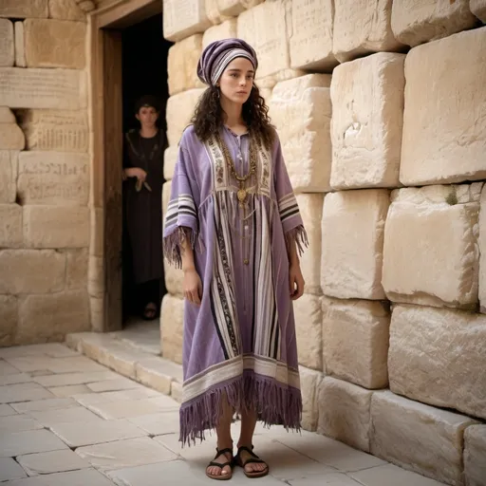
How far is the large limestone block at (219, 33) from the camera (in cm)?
496.9
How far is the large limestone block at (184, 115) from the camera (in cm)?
547.3
